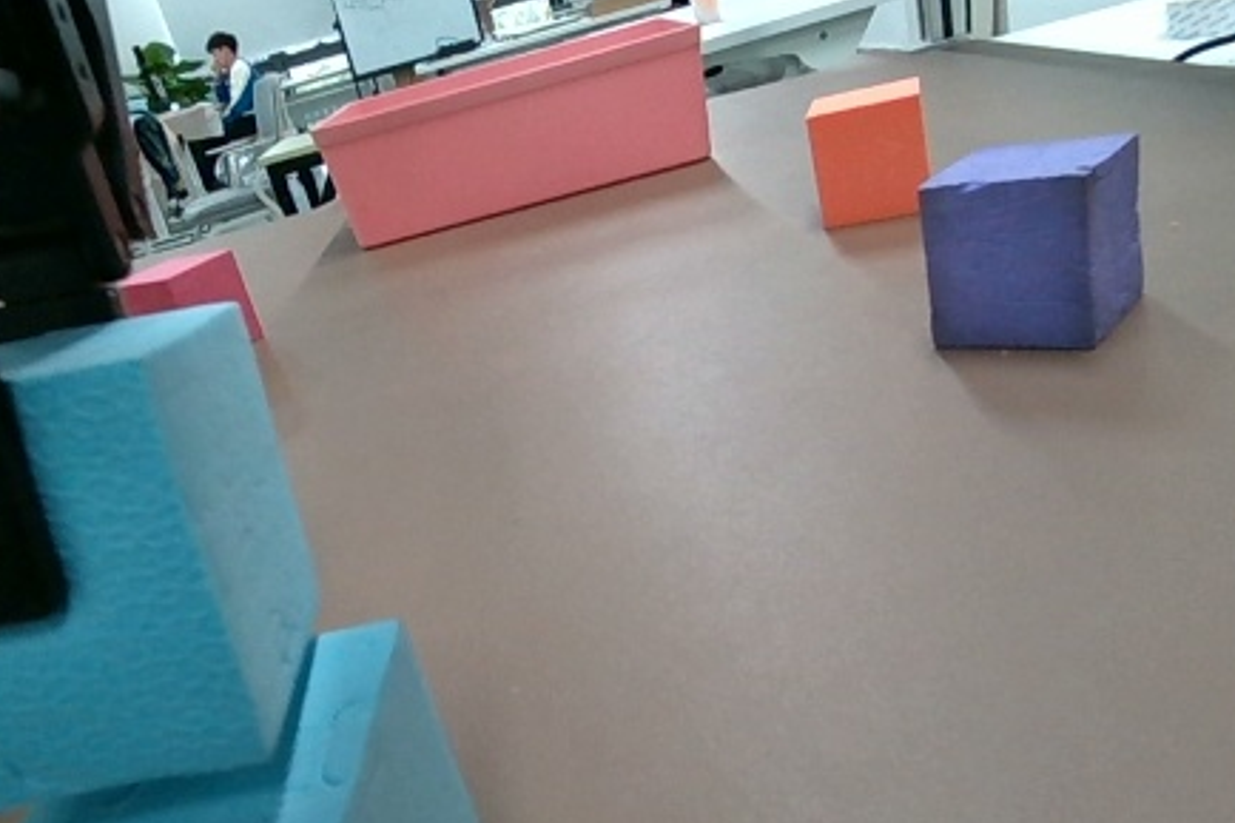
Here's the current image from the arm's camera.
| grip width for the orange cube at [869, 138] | 6 cm |
